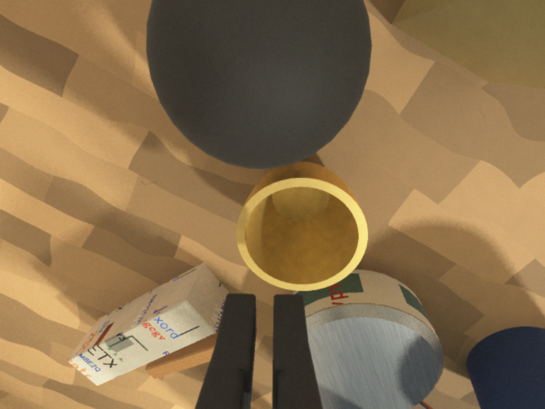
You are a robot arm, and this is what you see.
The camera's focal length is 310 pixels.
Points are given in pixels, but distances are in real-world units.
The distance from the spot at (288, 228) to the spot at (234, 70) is 98 millimeters.
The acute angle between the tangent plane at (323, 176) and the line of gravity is 1°.
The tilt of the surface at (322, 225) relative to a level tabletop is 71°.
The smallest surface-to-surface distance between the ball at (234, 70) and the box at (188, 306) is 78 millimeters.
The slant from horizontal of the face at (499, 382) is 82°.
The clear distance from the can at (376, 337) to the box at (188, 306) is 33 millimeters.
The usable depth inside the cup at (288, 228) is 40 millimeters.
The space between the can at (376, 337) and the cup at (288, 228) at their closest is 22 millimeters.
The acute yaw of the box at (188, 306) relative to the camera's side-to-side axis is 33°.
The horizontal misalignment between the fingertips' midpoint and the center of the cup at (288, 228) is 16 millimeters.
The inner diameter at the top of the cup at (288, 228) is 43 millimeters.
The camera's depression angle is 64°.
